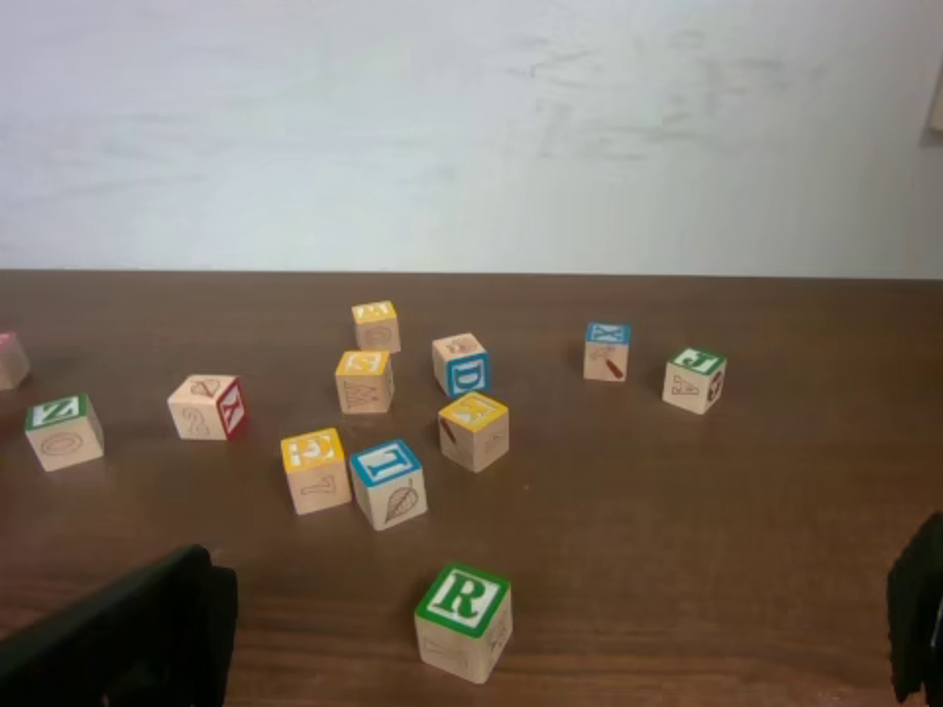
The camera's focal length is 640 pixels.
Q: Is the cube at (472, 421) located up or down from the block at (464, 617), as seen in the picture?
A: up
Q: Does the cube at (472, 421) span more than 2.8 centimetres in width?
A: yes
